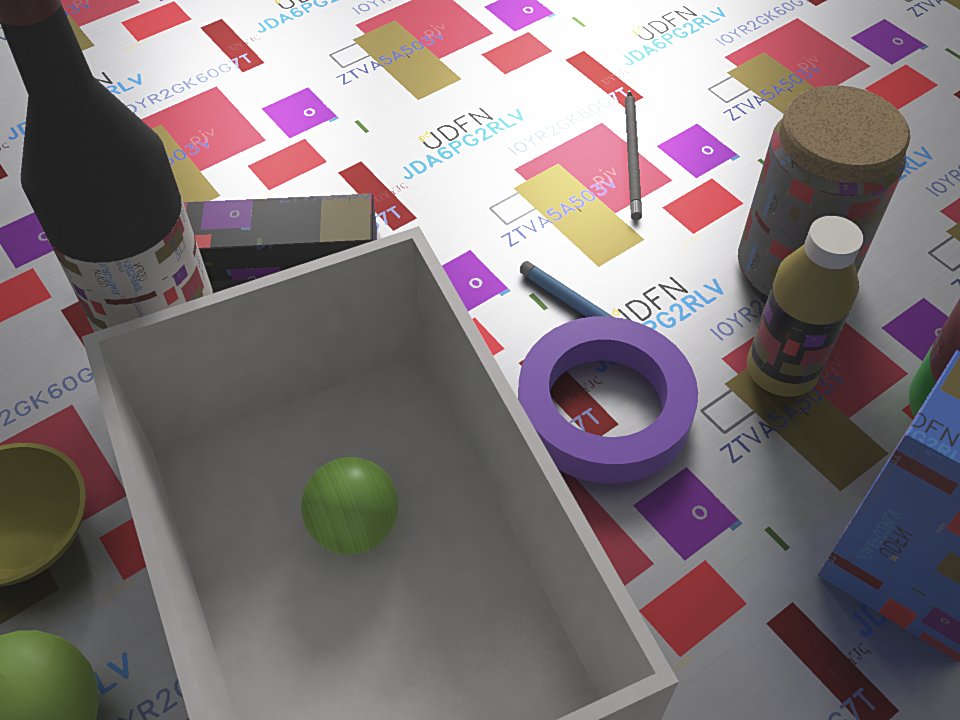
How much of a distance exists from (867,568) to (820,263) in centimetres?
17.4

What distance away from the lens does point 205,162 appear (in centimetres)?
81.7

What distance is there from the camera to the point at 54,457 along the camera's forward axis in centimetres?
62.5

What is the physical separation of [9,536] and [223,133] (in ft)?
1.215

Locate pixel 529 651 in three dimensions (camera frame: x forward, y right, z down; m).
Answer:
(0.579, 0.028, 0.164)

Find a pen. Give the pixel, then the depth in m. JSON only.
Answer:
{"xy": [561, 290], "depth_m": 0.725}

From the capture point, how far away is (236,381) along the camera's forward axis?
2.093 feet

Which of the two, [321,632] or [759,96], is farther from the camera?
[759,96]

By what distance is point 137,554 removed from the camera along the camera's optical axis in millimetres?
618

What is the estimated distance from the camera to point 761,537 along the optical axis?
62.3 cm

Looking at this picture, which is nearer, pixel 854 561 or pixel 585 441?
pixel 854 561

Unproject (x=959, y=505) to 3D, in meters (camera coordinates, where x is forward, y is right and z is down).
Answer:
(0.490, 0.229, 0.069)

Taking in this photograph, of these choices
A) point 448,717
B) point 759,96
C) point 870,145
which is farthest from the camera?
point 759,96

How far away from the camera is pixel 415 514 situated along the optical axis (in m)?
0.630

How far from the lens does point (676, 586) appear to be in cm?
60.5

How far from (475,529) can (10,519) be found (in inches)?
11.19

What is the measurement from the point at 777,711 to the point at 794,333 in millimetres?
222

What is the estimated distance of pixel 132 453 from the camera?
0.529m
